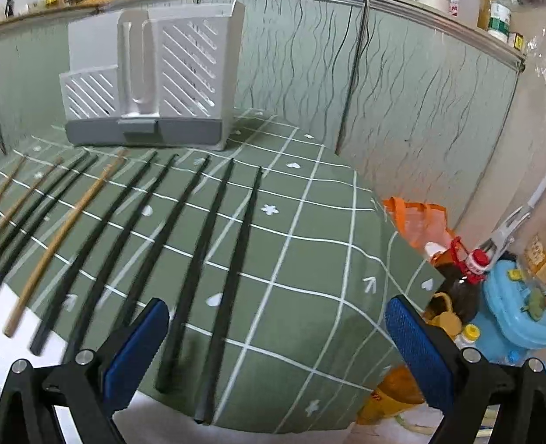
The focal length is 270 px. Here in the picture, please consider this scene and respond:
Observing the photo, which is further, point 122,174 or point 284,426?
point 122,174

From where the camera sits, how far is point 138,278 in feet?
0.53

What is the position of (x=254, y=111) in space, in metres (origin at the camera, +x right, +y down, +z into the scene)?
(-0.033, -0.194, 0.449)

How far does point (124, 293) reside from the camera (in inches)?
5.94

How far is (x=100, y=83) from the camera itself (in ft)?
0.83

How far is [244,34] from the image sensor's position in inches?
23.05

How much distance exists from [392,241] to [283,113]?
56.6 cm

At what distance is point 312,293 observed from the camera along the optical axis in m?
0.17

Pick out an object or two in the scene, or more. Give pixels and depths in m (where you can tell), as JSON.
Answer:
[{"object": "blue container", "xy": [515, 310]}, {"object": "orange bag", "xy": [414, 219], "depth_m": 0.607}, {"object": "white slotted utensil holder", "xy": [190, 65], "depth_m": 0.246}]

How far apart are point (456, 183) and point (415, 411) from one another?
2.021ft

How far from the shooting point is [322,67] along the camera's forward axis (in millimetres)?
588

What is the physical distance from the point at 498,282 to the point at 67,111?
899mm

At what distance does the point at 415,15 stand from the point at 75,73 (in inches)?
26.83

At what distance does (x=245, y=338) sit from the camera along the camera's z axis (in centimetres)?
14.1

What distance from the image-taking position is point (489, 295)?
0.46 metres

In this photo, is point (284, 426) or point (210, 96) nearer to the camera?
point (284, 426)

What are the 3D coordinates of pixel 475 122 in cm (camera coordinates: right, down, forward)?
(52.7, -26.5, 52.1)

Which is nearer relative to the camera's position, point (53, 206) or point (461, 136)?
point (53, 206)
